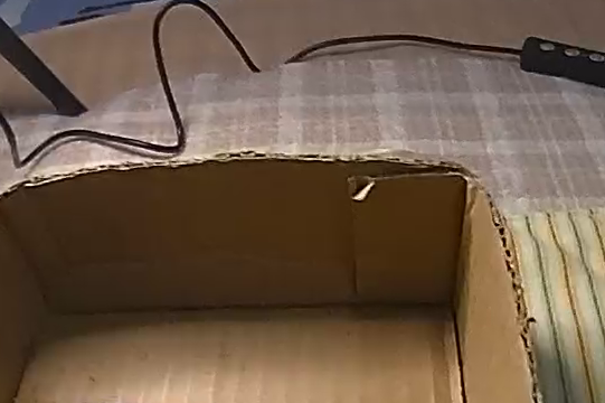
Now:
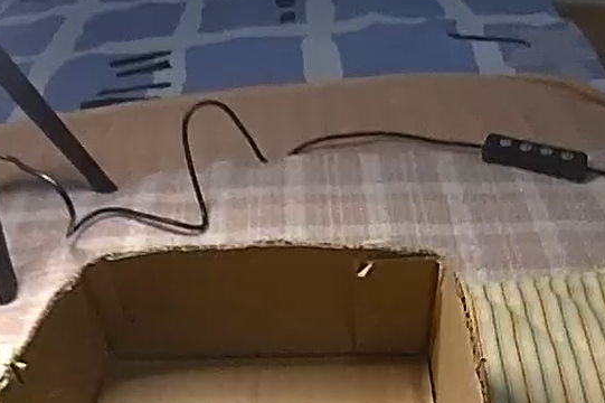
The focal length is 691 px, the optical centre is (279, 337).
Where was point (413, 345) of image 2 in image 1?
[433, 293]
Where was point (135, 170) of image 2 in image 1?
[108, 89]
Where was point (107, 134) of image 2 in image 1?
[82, 51]
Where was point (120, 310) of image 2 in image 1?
[54, 251]
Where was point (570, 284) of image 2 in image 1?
out of view
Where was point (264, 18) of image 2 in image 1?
out of view
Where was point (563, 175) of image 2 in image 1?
out of view
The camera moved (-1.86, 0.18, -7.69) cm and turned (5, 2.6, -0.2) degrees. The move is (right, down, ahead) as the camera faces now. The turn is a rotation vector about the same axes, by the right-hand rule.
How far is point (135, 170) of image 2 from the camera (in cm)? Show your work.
In image 1: (108, 89)
Lens distortion: too large to triangulate
Depth by eye ≈ 46.1 cm
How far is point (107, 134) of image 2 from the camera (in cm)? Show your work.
In image 1: (82, 51)
Lens distortion: too large to triangulate
Depth by eye ≈ 50.1 cm
